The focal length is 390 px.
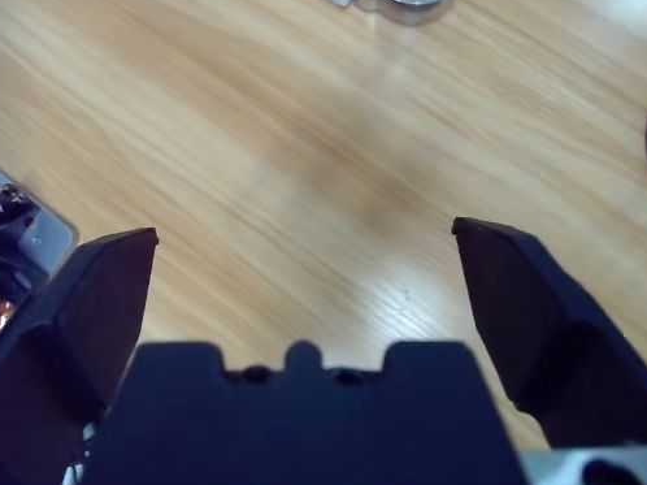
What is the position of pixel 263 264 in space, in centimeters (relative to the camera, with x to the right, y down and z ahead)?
(-4.8, 1.8, 30.3)

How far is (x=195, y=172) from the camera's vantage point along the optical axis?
0.310 meters

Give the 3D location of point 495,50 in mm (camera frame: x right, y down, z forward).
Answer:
(128, -143, 296)

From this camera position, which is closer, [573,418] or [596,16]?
[573,418]

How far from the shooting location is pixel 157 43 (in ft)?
1.043

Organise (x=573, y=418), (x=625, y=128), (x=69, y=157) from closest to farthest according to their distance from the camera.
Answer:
(x=573, y=418)
(x=625, y=128)
(x=69, y=157)

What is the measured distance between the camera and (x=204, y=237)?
30.7 cm

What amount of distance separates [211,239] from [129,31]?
0.628ft

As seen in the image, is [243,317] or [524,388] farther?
[243,317]

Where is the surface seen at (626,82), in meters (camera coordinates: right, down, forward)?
(0.218, -0.115, 0.288)

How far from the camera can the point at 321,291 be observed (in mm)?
298

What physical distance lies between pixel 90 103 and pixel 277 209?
188 millimetres

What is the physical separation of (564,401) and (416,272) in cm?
21.2

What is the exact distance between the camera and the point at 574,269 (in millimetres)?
285

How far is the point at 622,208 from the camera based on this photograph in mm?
285

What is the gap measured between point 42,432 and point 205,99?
289 millimetres

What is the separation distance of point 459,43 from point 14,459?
339 mm

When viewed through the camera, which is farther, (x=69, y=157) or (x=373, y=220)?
(x=69, y=157)

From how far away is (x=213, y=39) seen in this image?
31.4 cm

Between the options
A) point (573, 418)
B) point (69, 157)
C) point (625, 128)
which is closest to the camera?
point (573, 418)

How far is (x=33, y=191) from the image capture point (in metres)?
0.321

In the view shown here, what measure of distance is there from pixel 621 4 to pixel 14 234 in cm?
50.1

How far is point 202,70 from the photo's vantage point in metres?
0.314
